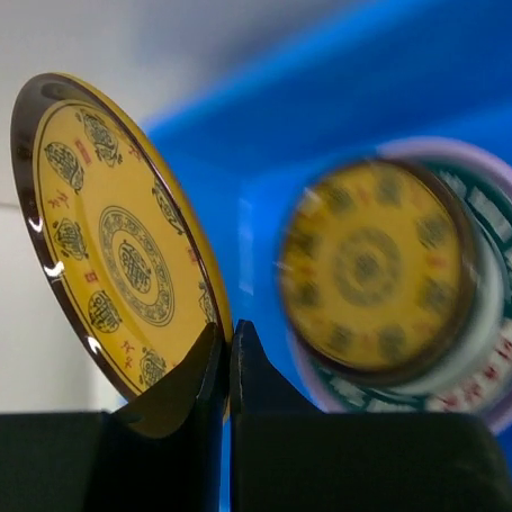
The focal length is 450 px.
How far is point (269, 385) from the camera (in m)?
0.09
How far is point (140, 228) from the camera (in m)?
0.17
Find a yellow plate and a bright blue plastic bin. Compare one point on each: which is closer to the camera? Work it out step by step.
Yellow plate: at (378, 265), depth ≈ 29.4 cm
Bright blue plastic bin: at (501, 75), depth ≈ 25.6 cm
Depths: 25.6 < 29.4
Closer to the camera: bright blue plastic bin
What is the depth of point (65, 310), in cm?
21.7
